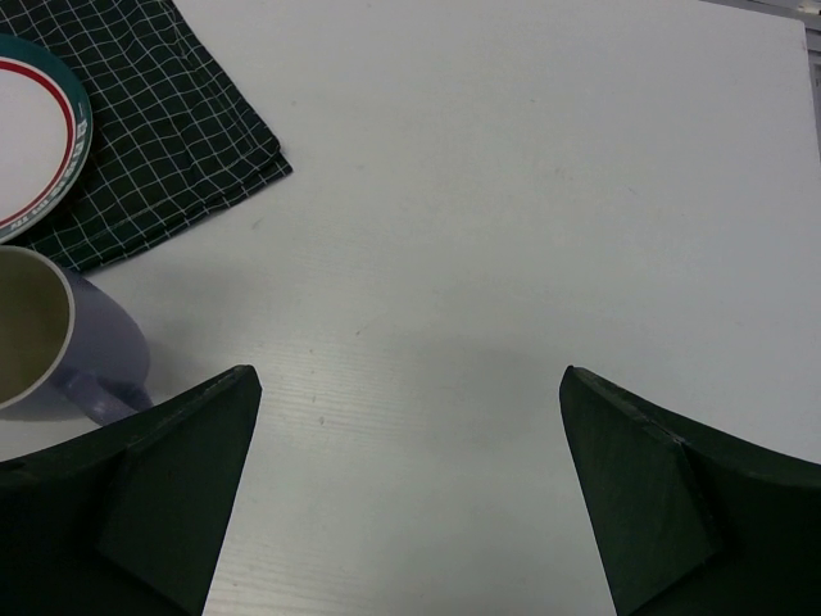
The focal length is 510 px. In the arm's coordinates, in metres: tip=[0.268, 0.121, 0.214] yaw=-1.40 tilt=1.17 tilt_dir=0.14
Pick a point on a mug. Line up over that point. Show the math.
Mug: pixel (69, 340)
Going straight down, the gripper lands at: (386, 432)
Offset right in the image ≈ -0.150 m
Offset up in the image ≈ 0.031 m
Image right, in the arm's axes = (cos(yaw), sin(yaw)) = (cos(-1.40), sin(-1.40)) = (0.170, -0.985)
Image up, in the arm's axes = (-sin(yaw), cos(yaw)) = (0.985, 0.170)
Move = offset right × image right + offset up × image up = -0.150 × (0.170, -0.985) + 0.031 × (0.985, 0.170) = (0.005, 0.153) m
Target = tip + move = (0.268, 0.121) + (0.005, 0.153) = (0.273, 0.274) m
Distance to move = √(0.005² + 0.153²) = 0.153 m
Lined up before moving (within 0.02 m)? 0.153 ≥ 0.02, so no
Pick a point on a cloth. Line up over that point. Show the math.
Cloth: pixel (184, 148)
Going straight down, the gripper lands at: (386, 432)
Offset right in the image ≈ -0.167 m
Offset up in the image ≈ 0.222 m
Image right, in the arm's axes = (cos(yaw), sin(yaw)) = (cos(-1.40), sin(-1.40)) = (0.170, -0.985)
Image up, in the arm's axes = (-sin(yaw), cos(yaw)) = (0.985, 0.170)
Move = offset right × image right + offset up × image up = -0.167 × (0.170, -0.985) + 0.222 × (0.985, 0.170) = (0.190, 0.202) m
Target = tip + move = (0.268, 0.121) + (0.190, 0.202) = (0.458, 0.323) m
Distance to move = √(0.190² + 0.202²) = 0.277 m
Lined up before moving (within 0.02 m)? 0.277 ≥ 0.02, so no
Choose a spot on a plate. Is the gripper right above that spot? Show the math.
Plate: pixel (44, 102)
Going straight down, the gripper lands at: (386, 432)
Offset right in the image ≈ -0.278 m
Offset up in the image ≈ 0.254 m
Image right, in the arm's axes = (cos(yaw), sin(yaw)) = (cos(-1.40), sin(-1.40)) = (0.170, -0.985)
Image up, in the arm's axes = (-sin(yaw), cos(yaw)) = (0.985, 0.170)
Move = offset right × image right + offset up × image up = -0.278 × (0.170, -0.985) + 0.254 × (0.985, 0.170) = (0.203, 0.317) m
Target = tip + move = (0.268, 0.121) + (0.203, 0.317) = (0.471, 0.438) m
Distance to move = √(0.203² + 0.317²) = 0.376 m
Lined up (within 0.02 m)? 0.376 ≥ 0.02, so no
